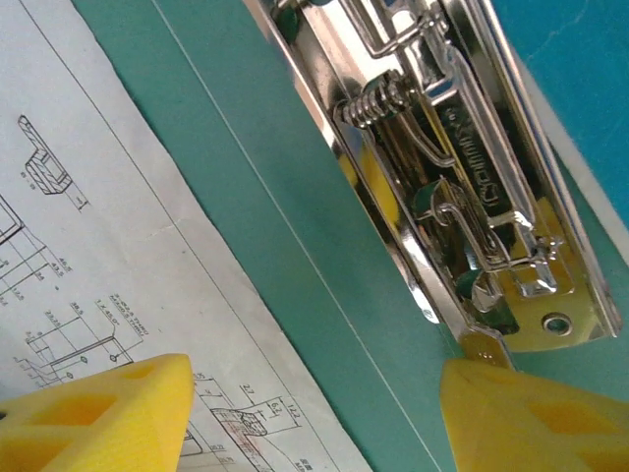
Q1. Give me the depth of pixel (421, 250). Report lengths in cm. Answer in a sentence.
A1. It's about 7.9 cm away.

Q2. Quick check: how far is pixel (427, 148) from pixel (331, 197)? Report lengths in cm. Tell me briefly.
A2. Close to 2.4 cm.

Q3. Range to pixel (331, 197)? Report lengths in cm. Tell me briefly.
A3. 8.7 cm.

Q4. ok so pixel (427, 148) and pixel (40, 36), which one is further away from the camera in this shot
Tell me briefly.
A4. Probably pixel (40, 36).

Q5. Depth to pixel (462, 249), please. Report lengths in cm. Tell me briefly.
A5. Estimated at 7.7 cm.

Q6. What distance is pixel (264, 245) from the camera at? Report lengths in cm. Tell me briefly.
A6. Roughly 9.8 cm.

